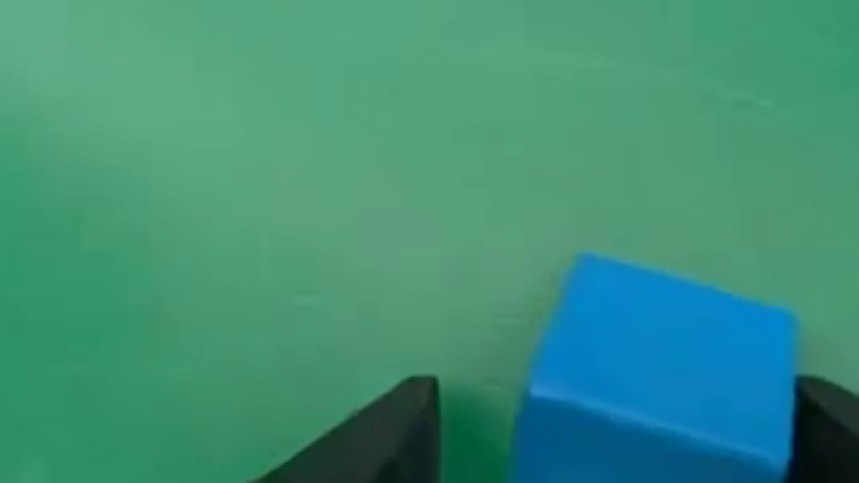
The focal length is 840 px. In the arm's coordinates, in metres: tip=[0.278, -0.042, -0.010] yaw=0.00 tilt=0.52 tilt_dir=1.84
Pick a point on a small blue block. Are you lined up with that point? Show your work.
Small blue block: at (660, 401)
Where the gripper would land: (606, 406)
Error right in the picture: about 0.007 m
Error up in the picture: about 0.001 m
Picture right, in the arm's axes = (cos(yaw), sin(yaw)) = (cos(0.00), sin(0.00)) = (1.000, 0.000)
Picture up, in the arm's axes = (-sin(yaw), cos(yaw)) = (0.000, 1.000)
Move = error right * picture right + error up * picture up = 0.007 * (1.000, 0.000) + 0.001 * (0.000, 1.000) = (0.007, 0.001) m
Goal = tip + move = (0.278, -0.042) + (0.007, 0.001) = (0.285, -0.041) m
Length of the move = sqrt(0.007^2 + 0.001^2) = 0.007 m
Lined up (within 0.02 m)? 0.007 < 0.02, so yes
